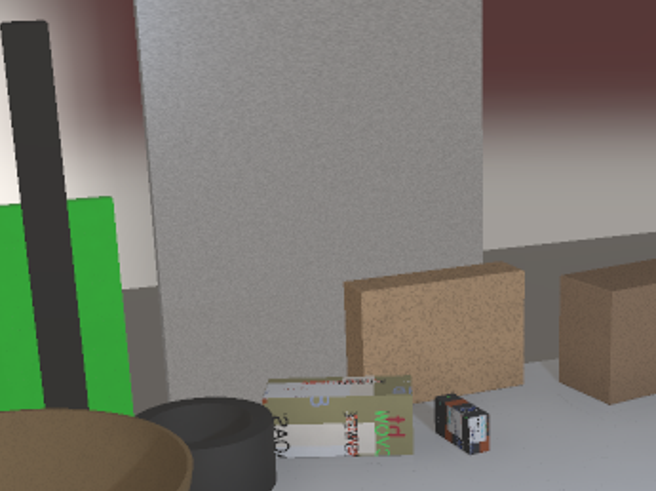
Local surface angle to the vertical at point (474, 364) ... 0 degrees
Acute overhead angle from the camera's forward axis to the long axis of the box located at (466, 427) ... 23 degrees
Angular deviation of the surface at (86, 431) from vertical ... 23 degrees
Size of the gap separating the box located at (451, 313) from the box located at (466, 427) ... 67 mm
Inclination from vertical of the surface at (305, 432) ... 0 degrees
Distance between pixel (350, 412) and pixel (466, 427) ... 89 mm
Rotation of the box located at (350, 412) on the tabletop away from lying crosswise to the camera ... 3 degrees
